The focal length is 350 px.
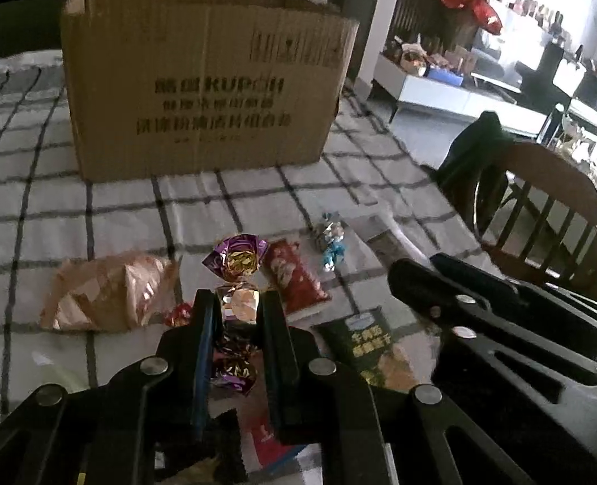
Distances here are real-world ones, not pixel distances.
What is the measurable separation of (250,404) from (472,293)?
0.115 m

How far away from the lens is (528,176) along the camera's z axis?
0.443 metres

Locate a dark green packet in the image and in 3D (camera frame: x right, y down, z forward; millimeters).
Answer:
(380,352), at (53, 68, 206)

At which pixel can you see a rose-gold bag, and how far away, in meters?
(110,295), 0.164 meters

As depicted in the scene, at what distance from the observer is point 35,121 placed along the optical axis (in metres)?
0.298

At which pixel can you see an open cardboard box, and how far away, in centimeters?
(204, 82), 23.0 centimeters

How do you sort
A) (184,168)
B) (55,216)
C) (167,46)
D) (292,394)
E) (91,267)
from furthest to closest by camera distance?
1. (184,168)
2. (55,216)
3. (167,46)
4. (91,267)
5. (292,394)

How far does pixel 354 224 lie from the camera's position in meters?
0.299

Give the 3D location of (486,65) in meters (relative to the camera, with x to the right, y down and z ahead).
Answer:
(1.705, -1.437, 2.411)

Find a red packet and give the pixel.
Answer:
(296,274)

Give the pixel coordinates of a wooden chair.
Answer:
[547,207]

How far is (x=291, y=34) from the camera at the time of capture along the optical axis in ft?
0.743

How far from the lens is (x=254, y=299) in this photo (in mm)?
115

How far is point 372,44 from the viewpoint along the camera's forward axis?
2313mm

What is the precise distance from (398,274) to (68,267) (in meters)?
0.193

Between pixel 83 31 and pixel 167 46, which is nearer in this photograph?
pixel 83 31

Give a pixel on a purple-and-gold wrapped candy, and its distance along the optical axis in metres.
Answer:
[238,274], 0.127 metres

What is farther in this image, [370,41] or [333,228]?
[370,41]

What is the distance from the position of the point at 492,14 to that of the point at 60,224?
2.706 m

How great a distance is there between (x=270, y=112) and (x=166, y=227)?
127mm

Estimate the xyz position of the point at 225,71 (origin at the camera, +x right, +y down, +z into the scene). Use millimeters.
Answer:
(-50, -126, 229)

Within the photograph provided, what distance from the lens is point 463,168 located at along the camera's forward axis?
453 mm

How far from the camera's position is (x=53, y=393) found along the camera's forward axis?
2.27 inches
